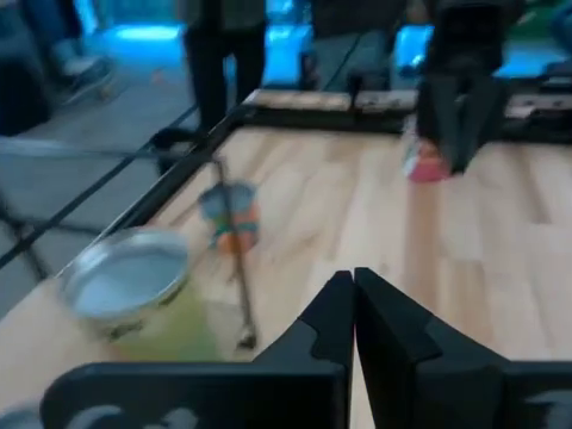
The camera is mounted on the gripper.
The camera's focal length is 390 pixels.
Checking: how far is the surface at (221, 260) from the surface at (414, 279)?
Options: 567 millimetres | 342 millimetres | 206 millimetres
206 millimetres
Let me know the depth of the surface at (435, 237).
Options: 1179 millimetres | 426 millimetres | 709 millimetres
426 millimetres
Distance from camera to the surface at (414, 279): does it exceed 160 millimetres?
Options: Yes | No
Yes
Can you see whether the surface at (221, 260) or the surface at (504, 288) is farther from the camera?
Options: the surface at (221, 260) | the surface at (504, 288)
the surface at (221, 260)
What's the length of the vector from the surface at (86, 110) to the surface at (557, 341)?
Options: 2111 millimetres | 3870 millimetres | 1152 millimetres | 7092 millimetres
3870 millimetres
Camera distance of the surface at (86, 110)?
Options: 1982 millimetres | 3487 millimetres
3487 millimetres
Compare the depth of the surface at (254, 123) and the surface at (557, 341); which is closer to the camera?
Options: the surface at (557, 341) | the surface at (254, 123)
the surface at (557, 341)
